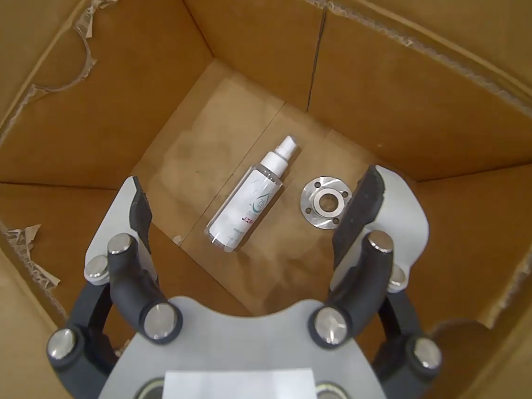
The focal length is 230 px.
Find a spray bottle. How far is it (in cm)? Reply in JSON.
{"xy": [250, 204], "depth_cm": 23.0}
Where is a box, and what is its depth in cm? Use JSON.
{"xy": [381, 84], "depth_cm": 14.5}
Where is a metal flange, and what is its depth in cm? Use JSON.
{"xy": [326, 202], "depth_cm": 23.7}
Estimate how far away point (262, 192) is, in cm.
23.1
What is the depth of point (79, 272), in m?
0.156
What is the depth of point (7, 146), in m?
0.165
